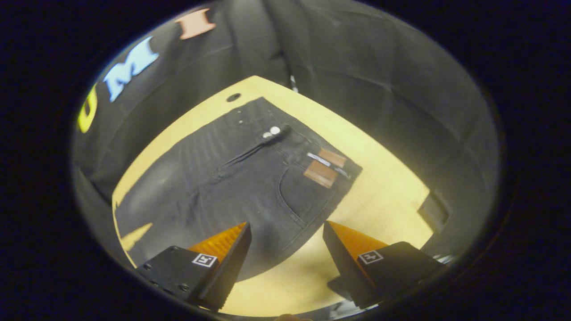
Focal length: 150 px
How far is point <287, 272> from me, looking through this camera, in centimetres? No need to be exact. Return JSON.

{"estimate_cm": 15}

